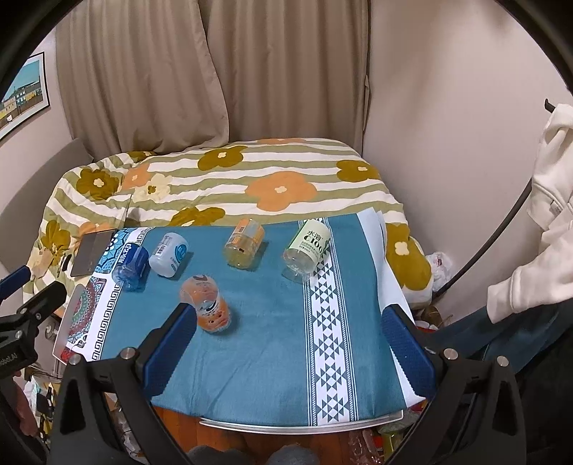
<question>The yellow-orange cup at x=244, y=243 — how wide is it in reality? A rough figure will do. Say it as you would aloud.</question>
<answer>six centimetres</answer>
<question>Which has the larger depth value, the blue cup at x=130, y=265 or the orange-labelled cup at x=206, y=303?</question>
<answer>the blue cup</answer>
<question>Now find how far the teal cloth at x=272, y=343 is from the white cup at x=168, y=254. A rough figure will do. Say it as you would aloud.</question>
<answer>twenty-five centimetres</answer>
